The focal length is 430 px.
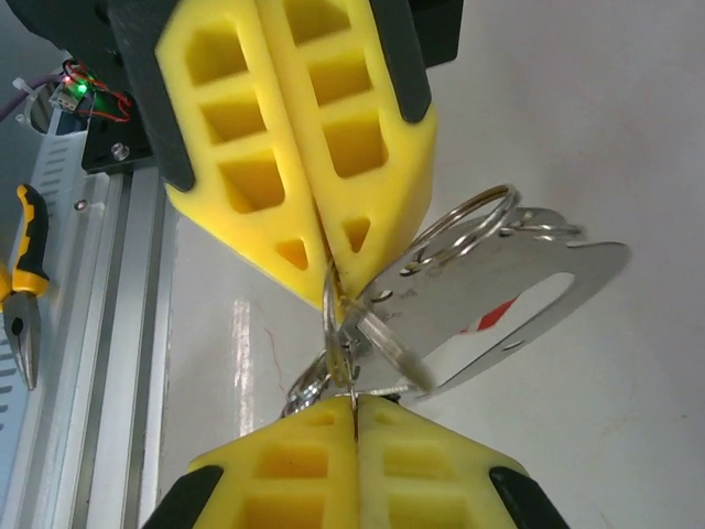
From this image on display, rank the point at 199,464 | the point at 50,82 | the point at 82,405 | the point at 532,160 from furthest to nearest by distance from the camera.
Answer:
the point at 50,82 → the point at 532,160 → the point at 82,405 → the point at 199,464

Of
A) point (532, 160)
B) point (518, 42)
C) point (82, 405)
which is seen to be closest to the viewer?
point (82, 405)

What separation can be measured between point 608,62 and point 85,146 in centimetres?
40.3

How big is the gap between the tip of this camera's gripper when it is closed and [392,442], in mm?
24

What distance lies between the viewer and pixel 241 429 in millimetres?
236

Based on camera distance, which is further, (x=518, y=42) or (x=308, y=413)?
(x=518, y=42)

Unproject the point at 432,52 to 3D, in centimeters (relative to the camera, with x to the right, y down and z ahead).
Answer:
(2.4, -6.2, 12.7)

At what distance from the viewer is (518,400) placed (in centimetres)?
22.1

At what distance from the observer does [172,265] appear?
0.955 feet

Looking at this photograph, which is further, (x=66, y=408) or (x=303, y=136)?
(x=66, y=408)

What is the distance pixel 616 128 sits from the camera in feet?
0.936

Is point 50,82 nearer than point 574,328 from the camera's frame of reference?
No

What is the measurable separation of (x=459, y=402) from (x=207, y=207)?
18.7 centimetres

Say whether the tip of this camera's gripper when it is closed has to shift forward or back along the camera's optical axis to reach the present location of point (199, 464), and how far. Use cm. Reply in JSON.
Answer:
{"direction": "back", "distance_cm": 3.0}

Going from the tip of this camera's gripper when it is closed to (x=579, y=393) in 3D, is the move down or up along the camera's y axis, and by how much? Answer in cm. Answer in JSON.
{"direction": "down", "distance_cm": 3.2}

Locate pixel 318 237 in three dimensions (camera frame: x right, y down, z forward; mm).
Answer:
(-6, -5, 79)

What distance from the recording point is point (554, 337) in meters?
0.232

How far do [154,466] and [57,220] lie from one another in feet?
0.664

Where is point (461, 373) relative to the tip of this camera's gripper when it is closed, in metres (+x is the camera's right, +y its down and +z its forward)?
(0.057, 0.024, 0.135)

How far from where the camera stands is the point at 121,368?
0.864 ft

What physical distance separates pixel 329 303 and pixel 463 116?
0.271 m

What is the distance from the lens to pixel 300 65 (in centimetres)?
7.6

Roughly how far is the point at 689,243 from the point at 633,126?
8.9cm

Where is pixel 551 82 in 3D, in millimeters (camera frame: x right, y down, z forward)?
(146, -132, 311)

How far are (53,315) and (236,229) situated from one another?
27.5 centimetres

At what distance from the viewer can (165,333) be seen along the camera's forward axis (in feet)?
0.883

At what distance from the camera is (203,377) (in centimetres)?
25.2
